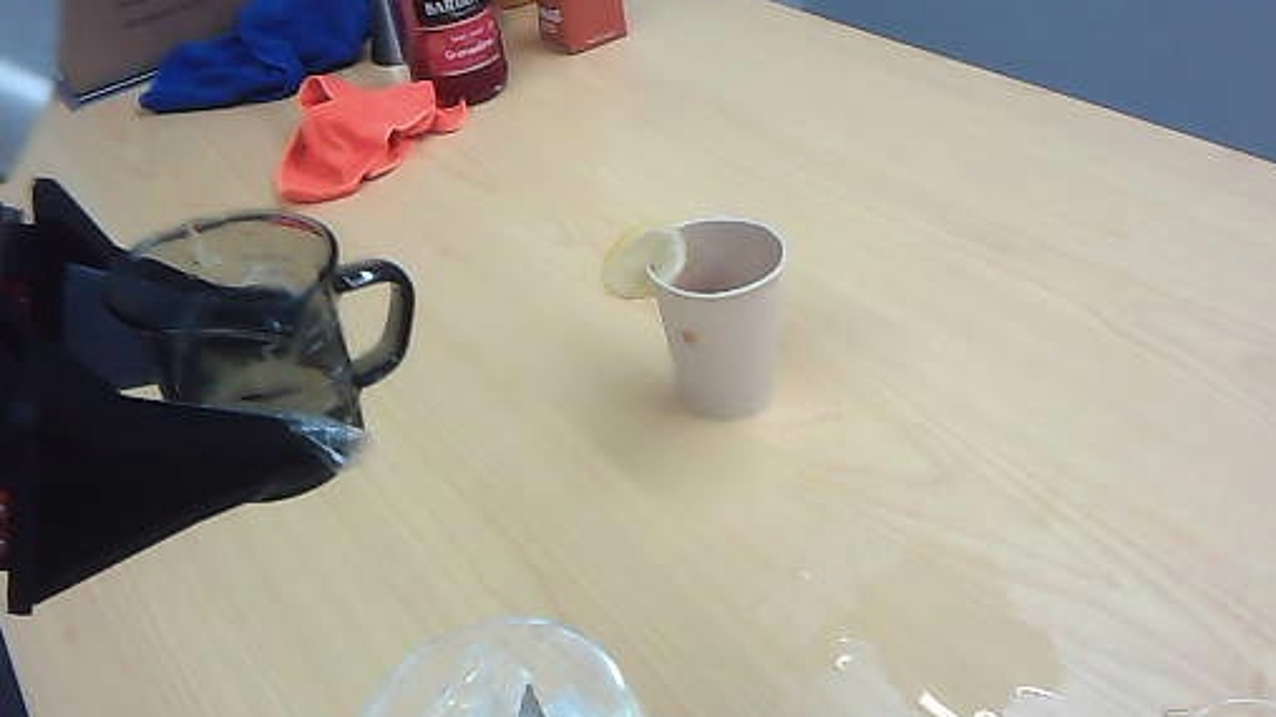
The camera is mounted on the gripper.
The span of the beige paper cup at (723, 300) from edge to edge is 6.1 centimetres.
The object referred to as the beige paper cup at (723, 300) is roughly 10.8 centimetres long.
The distance from the camera to the beige paper cup at (723, 300) comes out to 57.0 centimetres.
